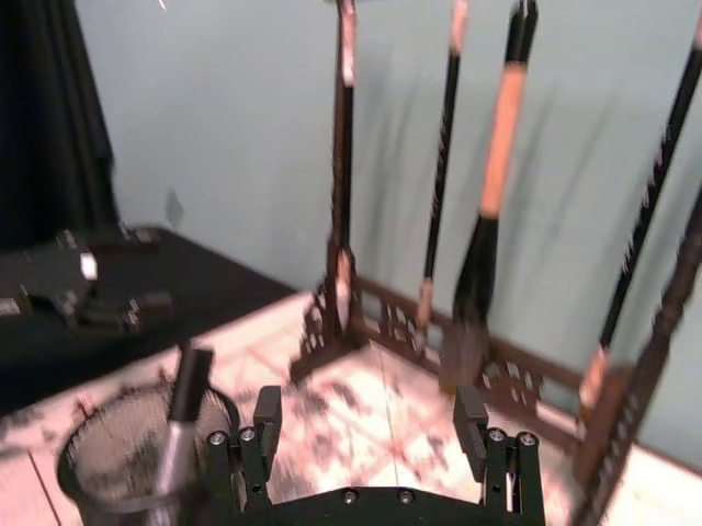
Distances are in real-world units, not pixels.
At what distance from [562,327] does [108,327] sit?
37.5 cm

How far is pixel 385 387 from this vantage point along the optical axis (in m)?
0.414

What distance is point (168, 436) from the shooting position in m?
0.244

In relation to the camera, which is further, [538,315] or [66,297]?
[538,315]

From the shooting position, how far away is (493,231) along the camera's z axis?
0.266 m

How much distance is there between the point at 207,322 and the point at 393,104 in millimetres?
323

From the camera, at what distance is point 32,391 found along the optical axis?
39.1cm

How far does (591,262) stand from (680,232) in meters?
0.064

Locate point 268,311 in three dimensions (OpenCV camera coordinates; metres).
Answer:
(-0.099, 0.060, 0.536)

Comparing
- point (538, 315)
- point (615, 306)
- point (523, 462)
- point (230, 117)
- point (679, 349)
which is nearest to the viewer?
point (523, 462)

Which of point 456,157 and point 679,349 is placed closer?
point 679,349

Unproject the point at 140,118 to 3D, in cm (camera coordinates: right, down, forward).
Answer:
(-37.5, -26.2, 77.5)

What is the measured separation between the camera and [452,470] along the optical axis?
32.6cm

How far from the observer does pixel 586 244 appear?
0.353 metres

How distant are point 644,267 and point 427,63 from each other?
25.5cm

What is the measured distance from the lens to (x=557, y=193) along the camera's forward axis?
357 millimetres

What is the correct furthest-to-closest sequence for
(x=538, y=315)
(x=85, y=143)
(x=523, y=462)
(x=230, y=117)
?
1. (x=85, y=143)
2. (x=230, y=117)
3. (x=538, y=315)
4. (x=523, y=462)

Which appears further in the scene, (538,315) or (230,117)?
(230,117)

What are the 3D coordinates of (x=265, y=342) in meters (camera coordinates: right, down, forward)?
(-0.091, 0.087, 0.476)

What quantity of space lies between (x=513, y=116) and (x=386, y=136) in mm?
224

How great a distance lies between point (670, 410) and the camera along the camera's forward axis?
1.117 feet

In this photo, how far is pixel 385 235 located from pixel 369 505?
39.8cm

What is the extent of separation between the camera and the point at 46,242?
0.901 m
